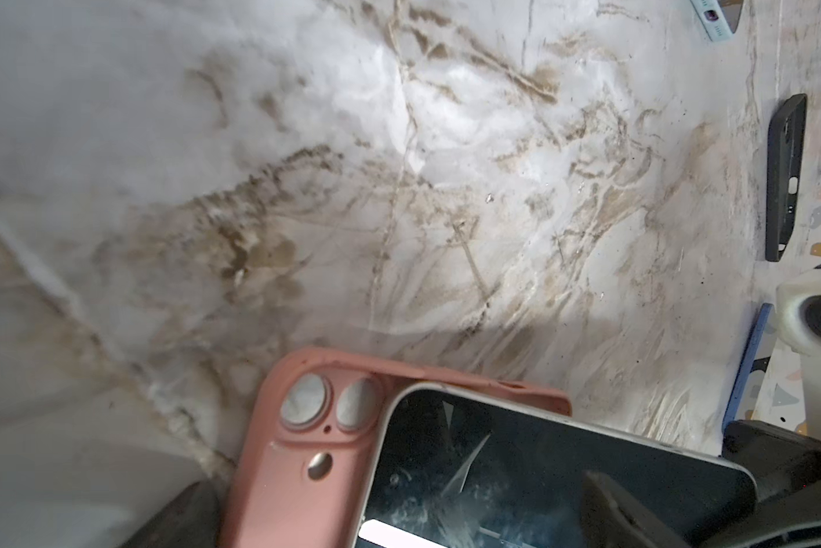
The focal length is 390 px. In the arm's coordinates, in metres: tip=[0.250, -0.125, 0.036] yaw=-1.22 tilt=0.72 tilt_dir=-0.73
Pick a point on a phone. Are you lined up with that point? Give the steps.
Phone: at (469, 536)
Where the gripper would land if lowered vertically: (346, 461)
Gap right in the image ≈ 0.031 m
Gap up in the image ≈ -0.026 m
Image right, in the arm's axes = (cos(yaw), sin(yaw)) = (cos(-1.22), sin(-1.22)) = (0.344, -0.939)
Image up, in the arm's axes = (-sin(yaw), cos(yaw)) = (0.939, 0.344)
Move = gap right * image right + gap up * image up = 0.031 * (0.344, -0.939) + (-0.026) * (0.939, 0.344) = (-0.014, -0.038) m
Target = tip + move = (0.250, -0.125) + (-0.014, -0.038) = (0.236, -0.163) m
Distance to move = sqrt((-0.014)^2 + (-0.038)^2) = 0.040 m
Lined up (within 0.02 m)? 0.040 >= 0.02, so no
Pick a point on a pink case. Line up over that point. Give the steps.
Pink case: at (291, 517)
Where the gripper would land if lowered vertically: (346, 461)
Gap right in the image ≈ -0.016 m
Gap up in the image ≈ -0.010 m
Image right, in the arm's axes = (cos(yaw), sin(yaw)) = (cos(-1.22), sin(-1.22)) = (0.344, -0.939)
Image up, in the arm's axes = (-sin(yaw), cos(yaw)) = (0.939, 0.344)
Move = gap right * image right + gap up * image up = -0.016 * (0.344, -0.939) + (-0.010) * (0.939, 0.344) = (-0.015, 0.012) m
Target = tip + move = (0.250, -0.125) + (-0.015, 0.012) = (0.235, -0.113) m
Distance to move = sqrt((-0.015)^2 + 0.012^2) = 0.019 m
Lined up to begin with (within 0.02 m)? 0.019 < 0.02, so yes
